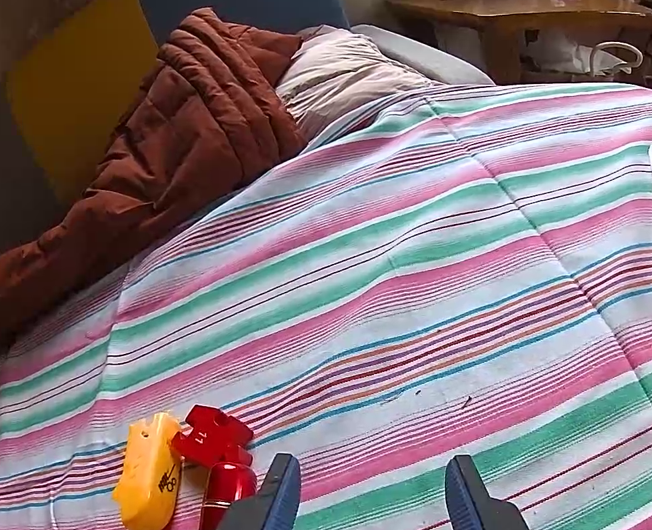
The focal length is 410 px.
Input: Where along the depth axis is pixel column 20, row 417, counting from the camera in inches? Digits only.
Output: 11.3
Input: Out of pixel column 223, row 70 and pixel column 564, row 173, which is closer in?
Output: pixel column 564, row 173
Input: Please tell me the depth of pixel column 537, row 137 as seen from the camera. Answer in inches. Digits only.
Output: 12.4
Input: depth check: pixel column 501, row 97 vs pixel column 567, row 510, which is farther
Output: pixel column 501, row 97
